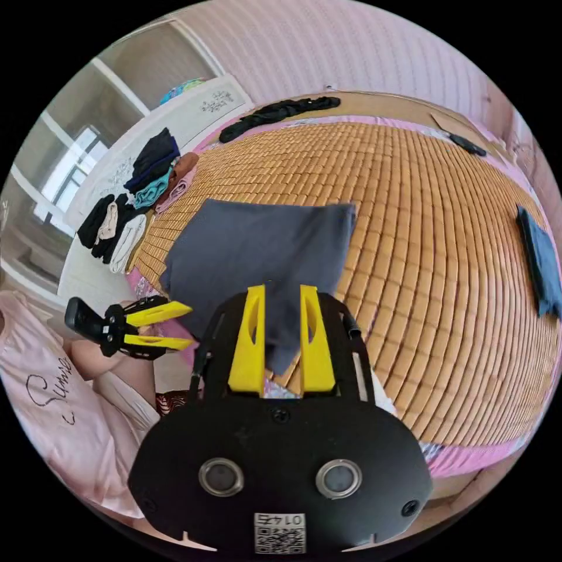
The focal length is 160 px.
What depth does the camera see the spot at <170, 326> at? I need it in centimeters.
32.5
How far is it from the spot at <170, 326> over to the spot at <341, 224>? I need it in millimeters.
406
